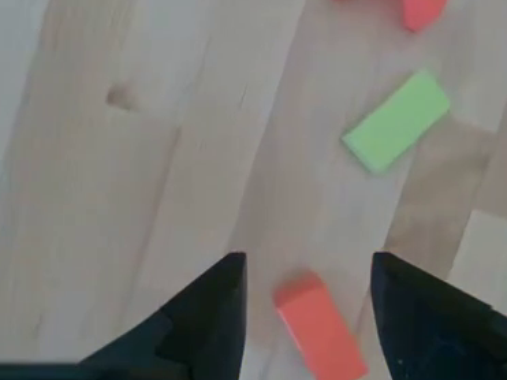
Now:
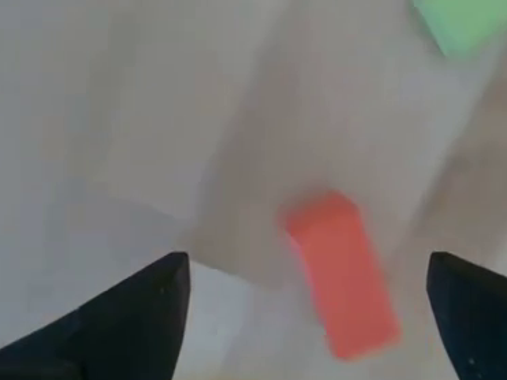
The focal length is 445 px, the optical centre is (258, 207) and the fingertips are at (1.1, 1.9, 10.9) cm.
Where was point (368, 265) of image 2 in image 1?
[334, 325]
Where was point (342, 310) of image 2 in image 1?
[321, 359]
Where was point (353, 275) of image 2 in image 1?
[325, 332]
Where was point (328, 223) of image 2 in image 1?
[305, 296]
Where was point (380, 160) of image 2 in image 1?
[337, 247]
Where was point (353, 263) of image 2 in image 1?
[323, 324]
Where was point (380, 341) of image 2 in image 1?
[354, 378]
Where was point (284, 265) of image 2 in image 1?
[280, 331]
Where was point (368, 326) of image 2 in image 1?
[341, 368]
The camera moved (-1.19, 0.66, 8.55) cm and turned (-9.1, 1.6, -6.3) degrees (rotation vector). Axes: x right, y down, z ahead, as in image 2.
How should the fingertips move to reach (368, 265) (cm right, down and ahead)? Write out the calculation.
Match in image 1: (334, 325)
Lens distortion: small
Without the rotation = (334, 325) rotated by (9.1, -1.6, 6.3) degrees = (310, 258)
Disparity in x = 310 − 368 = -58 px
Pixels from centre = 310 − 258 = 52 px
Depth = (focal length × move right − pixels from centre × move ahead) / disparity = (445 × (-1.19) − 52 × 8.55) / (-58) = (-529.55 − 444.6) / (-58) = -974.15 / (-58) = 16.8 cm
Right of the camera = (x − centre x) × depth / focal length = (368 − 258) × 16.8 / 445 = 4.2 cm
Down from the camera = (y − centre y) × depth / focal length = (265 − 207) × 16.8 / 445 = 2.2 cm
Offset = (right, down, depth) − fingertips = (4.2, 2.2, 16.8) − (1.1, 1.9, 10.9) = (3.1, 0.3, 5.9) cm
Would closing now pinch that exact spot? no
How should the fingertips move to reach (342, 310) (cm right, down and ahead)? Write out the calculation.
Match in image 1: (321, 359)
Lens distortion: small
Without the rotation = (321, 359) rotated by (9.1, -1.6, 6.3) degrees = (294, 288)
Disparity in x = 294 − 342 = -48 px
Pixels from centre = 294 − 258 = 36 px
Depth = (focal length × move right − pixels from centre × move ahead) / disparity = (445 × (-1.19) − 36 × 8.55) / (-48) = (-529.55 − 307.8) / (-48) = -837.35 / (-48) = 17.4 cm
Right of the camera = (x − centre x) × depth / focal length = (342 − 258) × 17.4 / 445 = 3.3 cm
Down from the camera = (y − centre y) × depth / focal length = (310 − 207) × 17.4 / 445 = 4.0 cm
Offset = (right, down, depth) − fingertips = (3.3, 4.0, 17.4) − (1.1, 1.9, 10.9) = (2.2, 2.1, 6.5) cm
Would closing now pinch that exact spot? no
